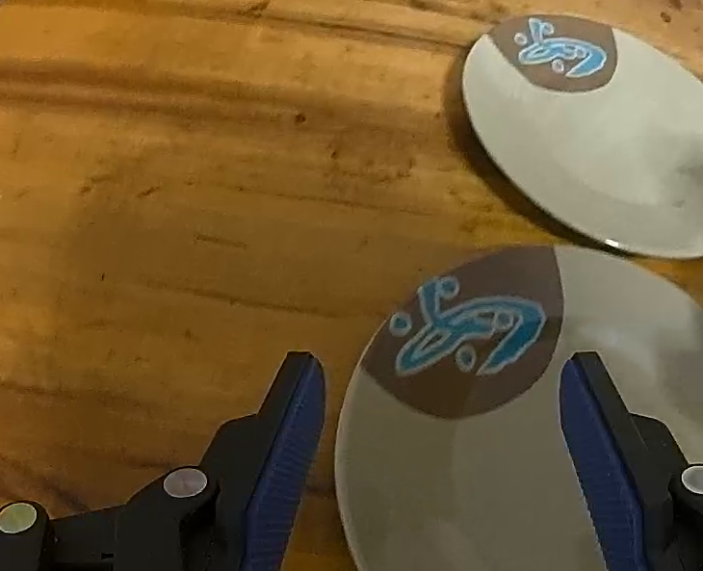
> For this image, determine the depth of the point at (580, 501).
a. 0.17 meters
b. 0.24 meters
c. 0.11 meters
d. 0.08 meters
a.
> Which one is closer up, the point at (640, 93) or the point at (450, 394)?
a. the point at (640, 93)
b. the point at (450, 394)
b.
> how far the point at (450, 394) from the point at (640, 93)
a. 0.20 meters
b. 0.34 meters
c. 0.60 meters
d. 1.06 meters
a.
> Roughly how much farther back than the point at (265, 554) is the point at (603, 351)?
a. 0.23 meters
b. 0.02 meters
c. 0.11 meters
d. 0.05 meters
c.
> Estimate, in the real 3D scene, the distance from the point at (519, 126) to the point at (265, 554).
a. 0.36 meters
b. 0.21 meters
b.
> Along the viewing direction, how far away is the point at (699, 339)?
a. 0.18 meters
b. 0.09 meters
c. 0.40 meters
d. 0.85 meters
a.
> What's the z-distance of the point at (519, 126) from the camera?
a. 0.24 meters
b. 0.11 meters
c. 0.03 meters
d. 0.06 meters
a.
